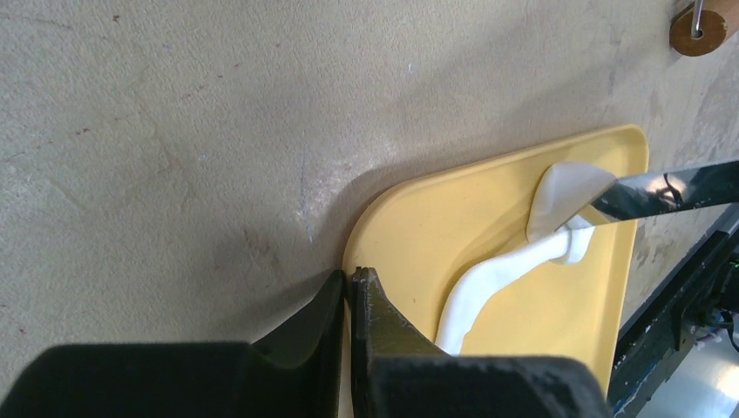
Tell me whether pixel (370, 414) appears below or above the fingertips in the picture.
below
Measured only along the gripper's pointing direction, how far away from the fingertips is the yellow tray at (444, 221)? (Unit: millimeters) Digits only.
30
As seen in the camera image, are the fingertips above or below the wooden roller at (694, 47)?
below
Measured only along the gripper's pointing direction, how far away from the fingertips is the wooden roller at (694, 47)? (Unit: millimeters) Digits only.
157
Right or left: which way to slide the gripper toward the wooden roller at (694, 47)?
right
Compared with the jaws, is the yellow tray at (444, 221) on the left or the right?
right
